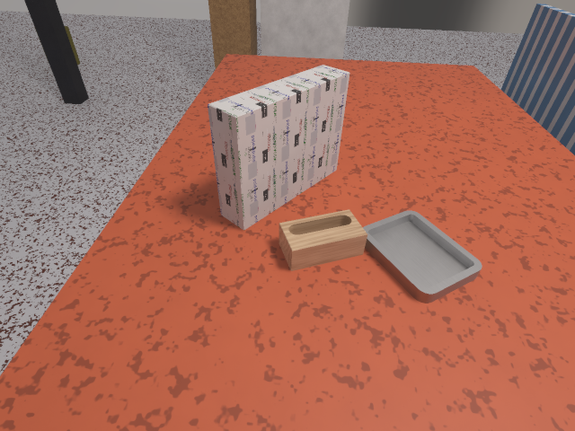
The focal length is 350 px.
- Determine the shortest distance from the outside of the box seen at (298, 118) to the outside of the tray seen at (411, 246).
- Around 10.3 centimetres.
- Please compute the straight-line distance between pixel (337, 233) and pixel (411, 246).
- Around 9.1 centimetres.
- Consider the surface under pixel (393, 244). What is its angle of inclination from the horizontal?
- Around 0 deg.
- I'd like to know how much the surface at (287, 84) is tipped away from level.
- Around 0 deg.
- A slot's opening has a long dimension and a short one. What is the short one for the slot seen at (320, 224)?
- Around 1.7 centimetres.
